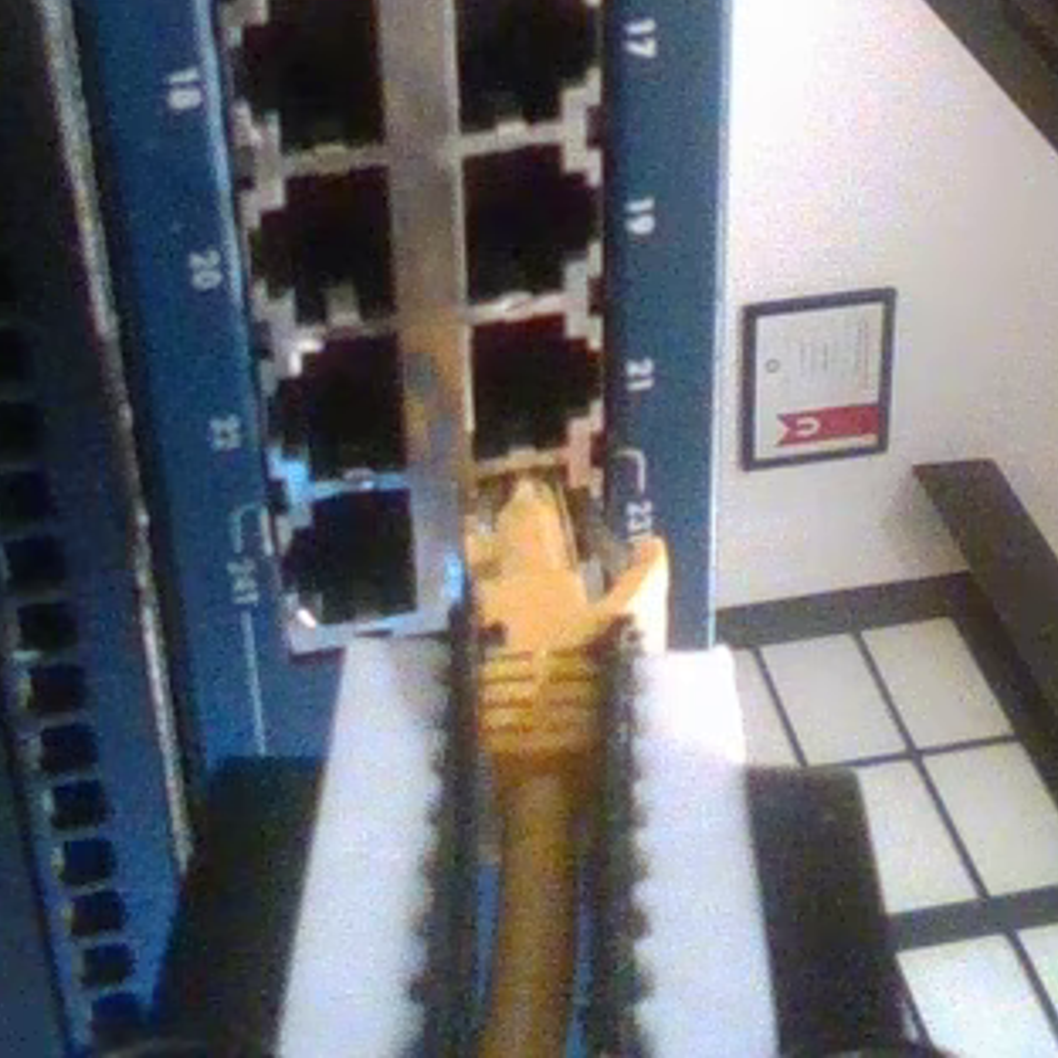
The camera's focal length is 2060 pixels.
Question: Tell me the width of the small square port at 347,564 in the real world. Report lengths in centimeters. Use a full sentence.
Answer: Edge to edge, the small square port at 347,564 spans 1.0 centimeters.

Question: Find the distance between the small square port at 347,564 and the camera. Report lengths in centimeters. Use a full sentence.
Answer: The estimated depth of the small square port at 347,564 from the camera is 16.0 centimeters.

